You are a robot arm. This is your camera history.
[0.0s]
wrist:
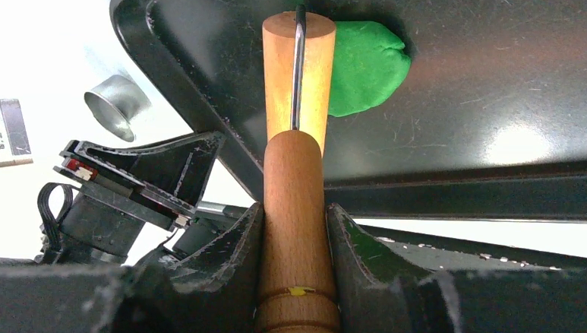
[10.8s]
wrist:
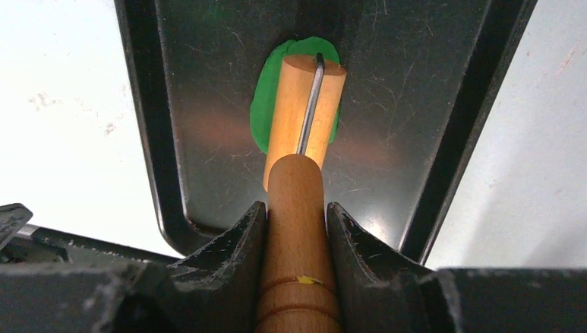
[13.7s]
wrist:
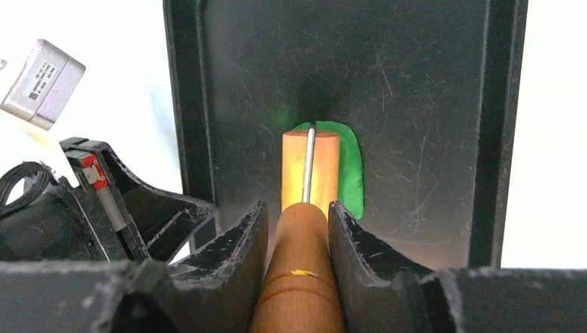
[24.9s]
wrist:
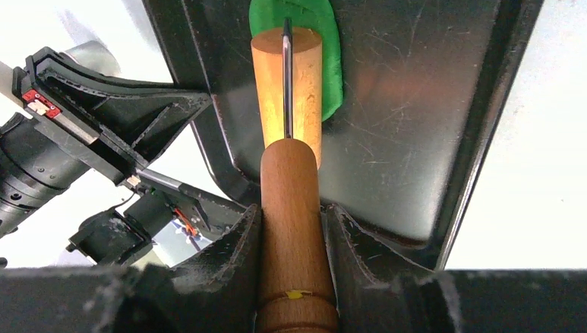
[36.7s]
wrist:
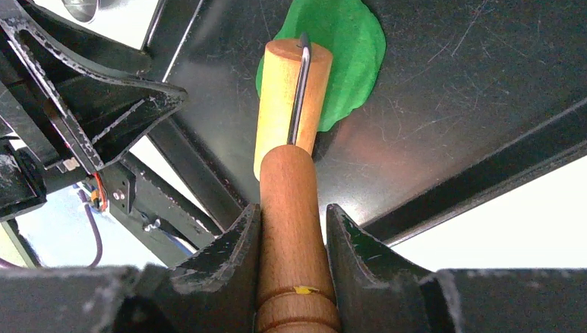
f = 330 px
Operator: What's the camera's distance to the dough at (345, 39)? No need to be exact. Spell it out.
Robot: nineteen centimetres
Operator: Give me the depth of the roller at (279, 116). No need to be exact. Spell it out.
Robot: nineteen centimetres
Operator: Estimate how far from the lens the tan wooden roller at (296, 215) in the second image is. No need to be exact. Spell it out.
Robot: twelve centimetres
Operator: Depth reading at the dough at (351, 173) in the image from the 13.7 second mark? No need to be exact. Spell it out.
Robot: twenty-four centimetres
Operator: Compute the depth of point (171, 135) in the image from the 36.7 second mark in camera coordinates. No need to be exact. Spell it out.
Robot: thirty-one centimetres
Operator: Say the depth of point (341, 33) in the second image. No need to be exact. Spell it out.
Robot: twenty-one centimetres
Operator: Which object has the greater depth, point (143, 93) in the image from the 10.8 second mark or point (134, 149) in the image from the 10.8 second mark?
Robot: point (134, 149) in the image from the 10.8 second mark
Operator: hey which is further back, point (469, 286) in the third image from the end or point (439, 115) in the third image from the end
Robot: point (439, 115) in the third image from the end
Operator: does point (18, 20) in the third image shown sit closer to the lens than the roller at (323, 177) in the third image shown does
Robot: no
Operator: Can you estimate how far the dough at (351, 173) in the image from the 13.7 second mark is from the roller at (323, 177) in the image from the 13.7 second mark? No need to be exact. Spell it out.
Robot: four centimetres
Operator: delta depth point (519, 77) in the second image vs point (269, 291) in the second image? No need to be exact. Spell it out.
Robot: eleven centimetres
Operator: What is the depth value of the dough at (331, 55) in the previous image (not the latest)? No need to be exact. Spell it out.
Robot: twenty centimetres
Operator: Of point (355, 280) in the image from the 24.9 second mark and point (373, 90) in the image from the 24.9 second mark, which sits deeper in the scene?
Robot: point (373, 90) in the image from the 24.9 second mark
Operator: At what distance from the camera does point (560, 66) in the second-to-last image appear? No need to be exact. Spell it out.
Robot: fourteen centimetres
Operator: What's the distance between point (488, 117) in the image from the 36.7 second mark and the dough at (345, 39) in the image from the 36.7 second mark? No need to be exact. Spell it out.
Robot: nine centimetres
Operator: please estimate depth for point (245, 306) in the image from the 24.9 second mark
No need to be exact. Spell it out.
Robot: nine centimetres
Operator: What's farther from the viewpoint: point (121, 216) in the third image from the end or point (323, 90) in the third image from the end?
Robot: point (323, 90) in the third image from the end
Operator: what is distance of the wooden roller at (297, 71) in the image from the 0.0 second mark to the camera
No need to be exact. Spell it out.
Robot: sixteen centimetres
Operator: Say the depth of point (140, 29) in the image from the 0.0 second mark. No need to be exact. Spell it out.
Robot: twenty-eight centimetres
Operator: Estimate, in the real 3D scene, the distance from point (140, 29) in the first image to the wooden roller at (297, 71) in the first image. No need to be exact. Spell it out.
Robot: nineteen centimetres
